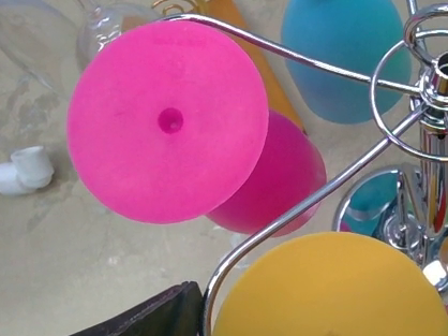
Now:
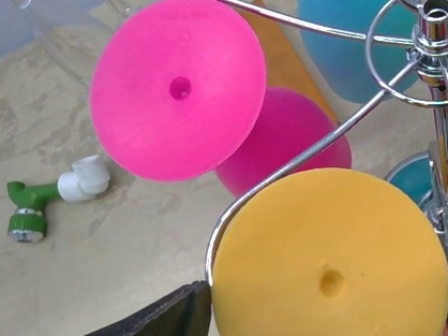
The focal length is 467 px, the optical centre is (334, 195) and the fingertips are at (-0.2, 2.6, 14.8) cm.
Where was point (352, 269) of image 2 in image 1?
out of view
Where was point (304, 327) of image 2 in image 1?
out of view
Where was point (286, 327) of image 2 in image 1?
out of view
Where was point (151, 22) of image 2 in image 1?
[141, 45]
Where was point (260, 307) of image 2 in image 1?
out of view
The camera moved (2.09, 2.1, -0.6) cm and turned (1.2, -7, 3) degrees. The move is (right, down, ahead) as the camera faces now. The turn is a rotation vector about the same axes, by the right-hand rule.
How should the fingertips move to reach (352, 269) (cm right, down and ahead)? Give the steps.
In image 1: out of view, so can't triangulate
Estimated depth ≈ 13.5 cm
Right of the camera = (x − centre x) × depth / focal length = (352 − 334) × 13.5 / 467 = 0.5 cm
Down from the camera = (y − centre y) × depth / focal length = (269 − 195) × 13.5 / 467 = 2.1 cm
Offset = (right, down, depth) − fingertips = (0.5, 2.1, 13.5) − (-0.2, 2.6, 14.8) = (0.7, -0.5, -1.3) cm
Is that point where the fingertips would close? maybe
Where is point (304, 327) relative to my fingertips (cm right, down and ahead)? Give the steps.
In image 1: out of view, so can't triangulate
Estimated depth ≈ 13.2 cm
Right of the camera = (x − centre x) × depth / focal length = (304 − 334) × 13.2 / 467 = -0.8 cm
Down from the camera = (y − centre y) × depth / focal length = (327 − 195) × 13.2 / 467 = 3.7 cm
Offset = (right, down, depth) − fingertips = (-0.8, 3.7, 13.2) − (-0.2, 2.6, 14.8) = (-0.6, 1.1, -1.6) cm
Is that point where the fingertips would close? yes
